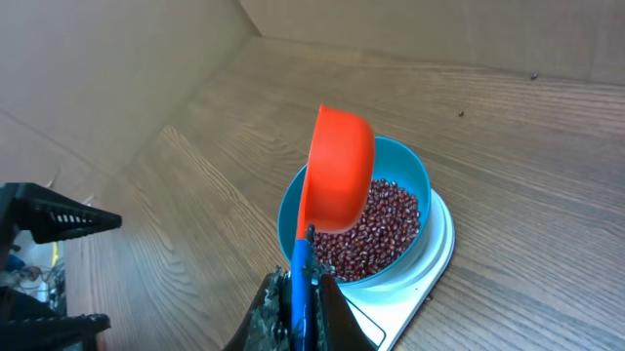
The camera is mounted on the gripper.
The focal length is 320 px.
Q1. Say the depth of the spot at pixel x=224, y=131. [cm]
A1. 74.4 centimeters

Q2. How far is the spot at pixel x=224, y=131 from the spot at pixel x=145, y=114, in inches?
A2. 12.8 inches

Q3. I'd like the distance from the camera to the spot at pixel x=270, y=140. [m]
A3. 0.630 meters

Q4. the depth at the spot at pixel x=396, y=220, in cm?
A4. 34.3 centimeters

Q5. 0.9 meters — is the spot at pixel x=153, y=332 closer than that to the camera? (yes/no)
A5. yes

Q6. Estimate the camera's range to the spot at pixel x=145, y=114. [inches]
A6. 35.8 inches

